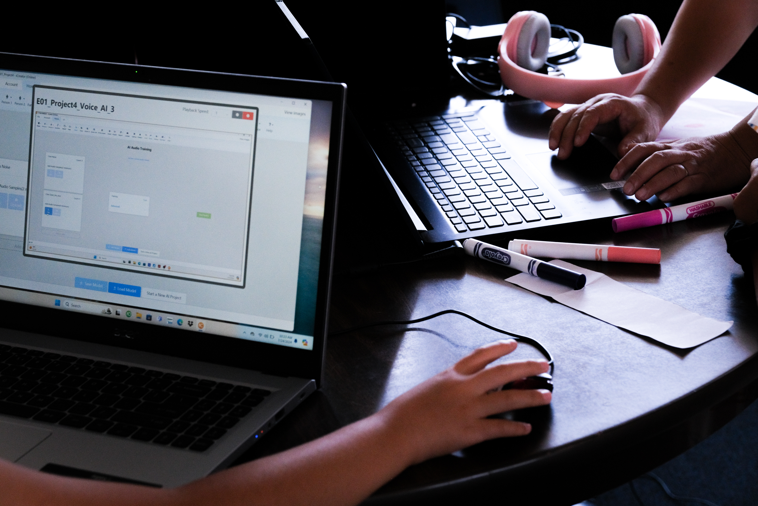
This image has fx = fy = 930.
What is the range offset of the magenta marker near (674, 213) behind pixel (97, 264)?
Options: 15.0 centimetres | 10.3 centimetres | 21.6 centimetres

15.0 centimetres

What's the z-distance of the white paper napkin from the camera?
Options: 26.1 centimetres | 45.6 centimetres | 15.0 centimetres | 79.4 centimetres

79.4 centimetres

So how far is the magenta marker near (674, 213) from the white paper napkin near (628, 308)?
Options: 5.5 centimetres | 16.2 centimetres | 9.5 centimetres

16.2 centimetres

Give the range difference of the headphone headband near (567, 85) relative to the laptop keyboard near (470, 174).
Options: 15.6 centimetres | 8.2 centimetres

15.6 centimetres

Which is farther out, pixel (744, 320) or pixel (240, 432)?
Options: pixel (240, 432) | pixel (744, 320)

pixel (744, 320)

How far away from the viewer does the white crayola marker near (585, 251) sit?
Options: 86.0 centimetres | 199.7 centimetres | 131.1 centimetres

86.0 centimetres

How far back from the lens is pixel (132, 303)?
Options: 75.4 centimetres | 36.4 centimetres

75.4 centimetres

